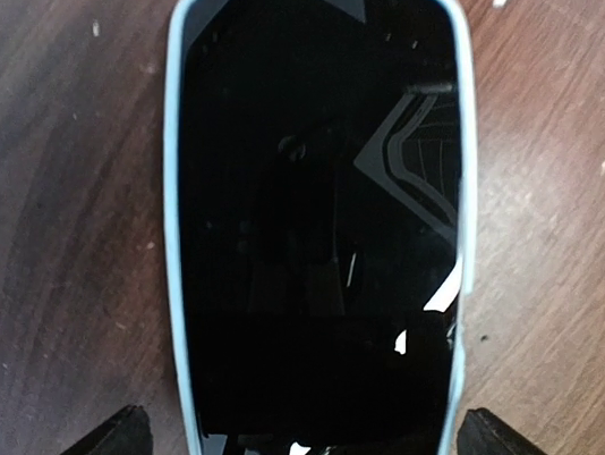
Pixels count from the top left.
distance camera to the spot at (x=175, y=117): 9.0 centimetres.
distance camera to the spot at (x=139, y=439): 8.6 centimetres.
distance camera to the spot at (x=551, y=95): 9.7 centimetres.
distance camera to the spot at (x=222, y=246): 9.5 centimetres.
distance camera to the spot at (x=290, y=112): 9.1 centimetres.
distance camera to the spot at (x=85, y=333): 10.1 centimetres.
